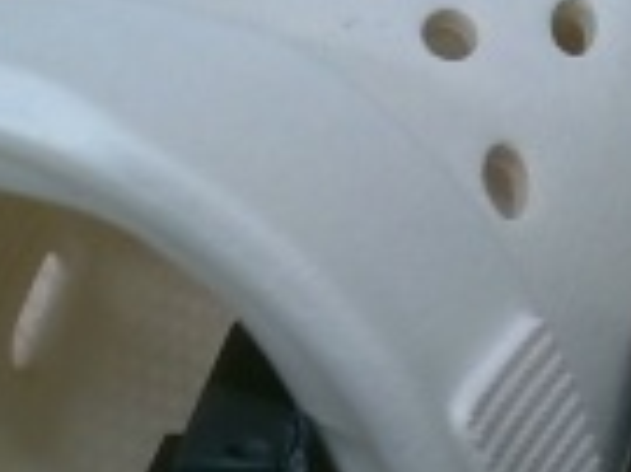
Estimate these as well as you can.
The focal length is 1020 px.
[request] Which is at less depth: pixel 105,170 or pixel 535,142?
[reply] Pixel 105,170
[request] camera to pixel 628,371 distance pls
[reply] 9.4 cm
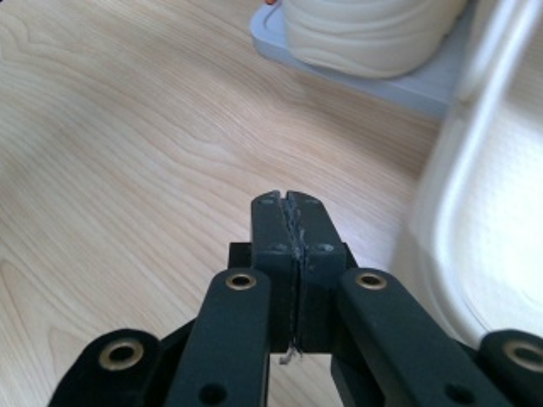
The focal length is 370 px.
[request] Which is at less depth: pixel 51,207 or pixel 492,224?
[reply] Pixel 492,224
[request] camera to pixel 285,172 distance pls
[reply] 19.7 cm
